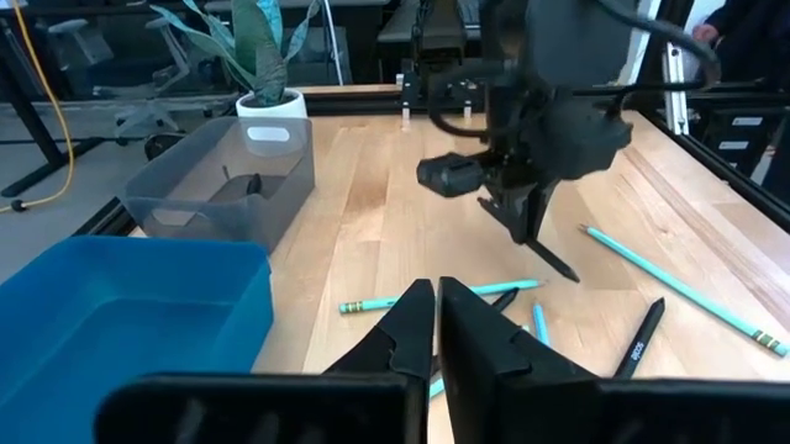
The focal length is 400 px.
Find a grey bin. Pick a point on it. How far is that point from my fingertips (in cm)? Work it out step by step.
Where the fingertips would meet: at (435, 295), depth: about 11.0 cm
Grey bin: at (224, 189), depth: about 51.5 cm
Forward = object depth - fingertip depth = 51.5 - 11.0 = 40.5 cm
Right of the fingertips: about -23.6 cm
Down from the fingertips: about -6.6 cm
Distance = sqrt(forward^2 + right^2 + down^2) = sqrt(40.5^2 + (-23.6)^2 + (-6.6)^2) = 47.3 cm
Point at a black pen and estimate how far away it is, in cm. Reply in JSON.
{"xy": [637, 347], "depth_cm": 29.7}
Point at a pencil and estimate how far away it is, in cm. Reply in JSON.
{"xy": [686, 291], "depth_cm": 34.4}
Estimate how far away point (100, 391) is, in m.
0.291
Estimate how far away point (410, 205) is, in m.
0.478
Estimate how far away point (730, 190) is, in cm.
47.9
